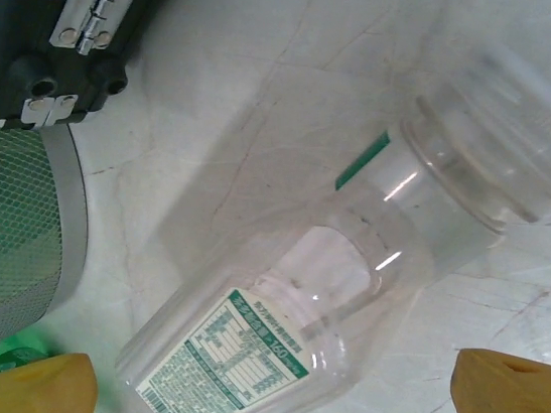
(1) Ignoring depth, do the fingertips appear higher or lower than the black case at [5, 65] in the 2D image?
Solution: The fingertips are lower in the 2D image.
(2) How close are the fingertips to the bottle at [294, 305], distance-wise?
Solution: Approximately 2 cm.
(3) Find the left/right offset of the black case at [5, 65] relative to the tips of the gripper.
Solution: Best guess: 9 cm to the left.
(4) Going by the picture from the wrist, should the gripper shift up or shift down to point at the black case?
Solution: Head up to aim at the black case.
